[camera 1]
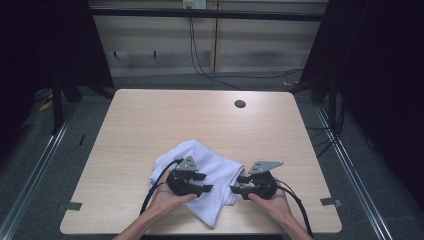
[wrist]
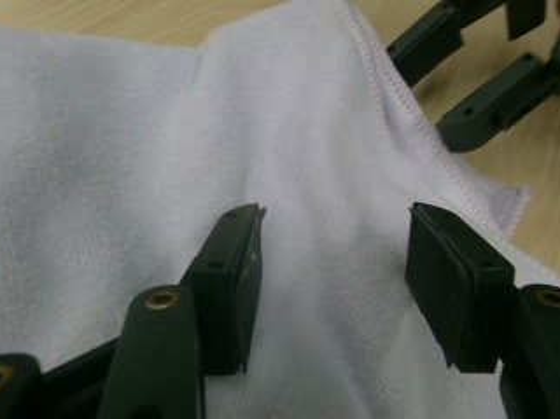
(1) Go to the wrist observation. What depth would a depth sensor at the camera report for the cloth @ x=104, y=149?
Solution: roughly 5.3 in
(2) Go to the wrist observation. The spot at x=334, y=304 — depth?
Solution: roughly 3.8 in
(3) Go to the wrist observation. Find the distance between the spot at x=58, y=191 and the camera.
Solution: roughly 4.5 in
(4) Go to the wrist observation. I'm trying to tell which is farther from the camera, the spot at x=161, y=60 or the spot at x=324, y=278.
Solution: the spot at x=161, y=60
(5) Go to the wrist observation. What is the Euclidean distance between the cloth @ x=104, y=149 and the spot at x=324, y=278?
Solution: roughly 3.5 in
